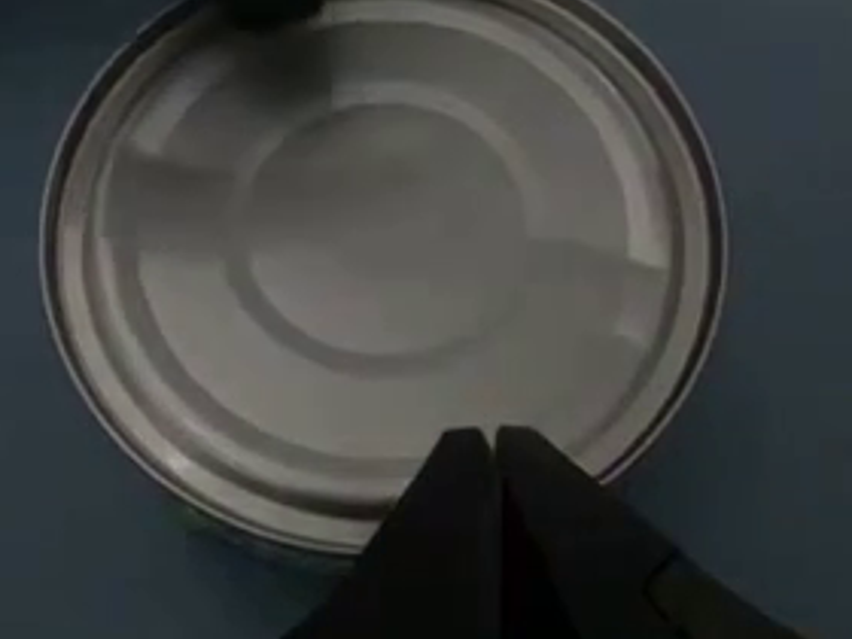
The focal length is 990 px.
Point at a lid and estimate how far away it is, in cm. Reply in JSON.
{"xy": [384, 232], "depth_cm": 13.4}
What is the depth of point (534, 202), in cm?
13.3
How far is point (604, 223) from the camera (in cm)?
13.1
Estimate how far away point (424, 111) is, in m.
0.137
